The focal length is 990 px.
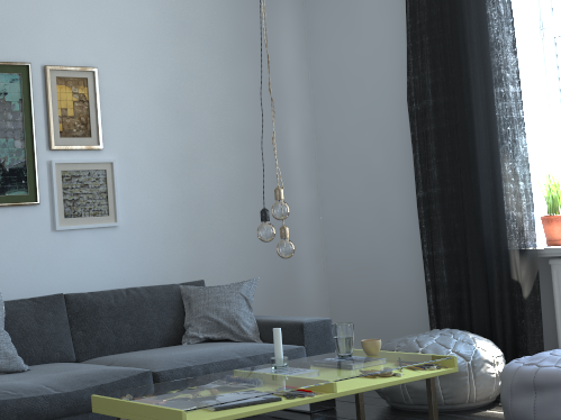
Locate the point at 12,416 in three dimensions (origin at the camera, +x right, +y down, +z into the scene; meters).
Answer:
(-1.13, 0.87, 4.12)

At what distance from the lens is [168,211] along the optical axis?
614 cm

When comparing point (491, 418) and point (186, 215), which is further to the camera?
point (186, 215)

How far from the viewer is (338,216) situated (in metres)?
6.86

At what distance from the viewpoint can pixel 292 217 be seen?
6815mm

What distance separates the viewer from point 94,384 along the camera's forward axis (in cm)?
442

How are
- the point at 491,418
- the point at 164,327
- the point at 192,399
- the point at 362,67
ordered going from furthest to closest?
the point at 192,399 → the point at 362,67 → the point at 164,327 → the point at 491,418

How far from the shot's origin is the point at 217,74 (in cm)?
647

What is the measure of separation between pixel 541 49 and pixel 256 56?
71.7 inches

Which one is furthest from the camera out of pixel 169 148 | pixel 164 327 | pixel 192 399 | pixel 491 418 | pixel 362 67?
pixel 192 399

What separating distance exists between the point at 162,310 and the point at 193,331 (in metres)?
0.22

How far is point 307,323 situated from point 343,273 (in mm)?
1595

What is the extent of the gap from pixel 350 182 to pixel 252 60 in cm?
106

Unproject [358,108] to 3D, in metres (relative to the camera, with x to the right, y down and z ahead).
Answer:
(0.51, -0.68, 6.67)

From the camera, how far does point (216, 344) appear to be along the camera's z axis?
5338 millimetres

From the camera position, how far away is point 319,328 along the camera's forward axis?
5338 mm

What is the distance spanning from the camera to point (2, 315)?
4.82 meters

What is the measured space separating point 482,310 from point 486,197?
0.66 metres

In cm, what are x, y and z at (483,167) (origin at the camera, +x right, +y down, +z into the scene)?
(114, -24, 574)

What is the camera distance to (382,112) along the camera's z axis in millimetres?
6506

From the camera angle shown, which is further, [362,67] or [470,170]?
[362,67]

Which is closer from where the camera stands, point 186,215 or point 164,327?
point 164,327

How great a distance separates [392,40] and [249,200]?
1390 millimetres
